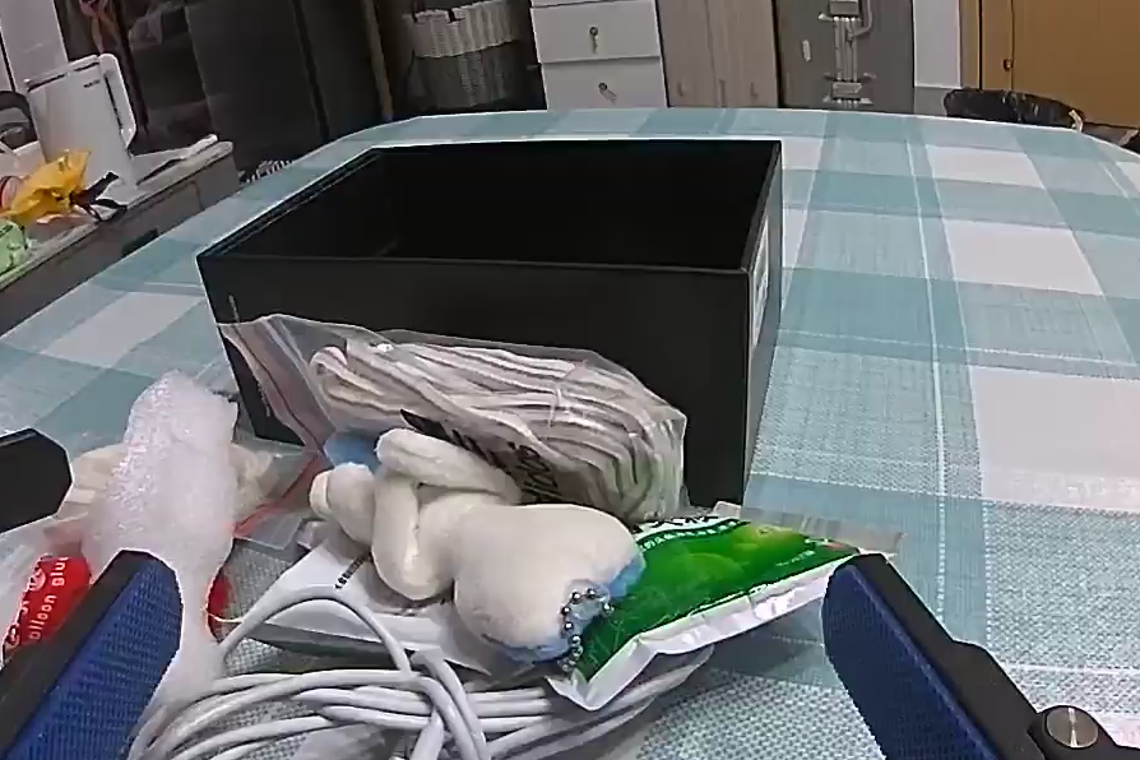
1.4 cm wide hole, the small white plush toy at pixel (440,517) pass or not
No

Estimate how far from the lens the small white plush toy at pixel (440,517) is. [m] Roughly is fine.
0.17

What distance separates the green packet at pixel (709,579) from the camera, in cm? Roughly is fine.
15

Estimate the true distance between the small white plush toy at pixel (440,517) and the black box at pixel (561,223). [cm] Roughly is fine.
17

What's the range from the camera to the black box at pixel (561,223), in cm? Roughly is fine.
32

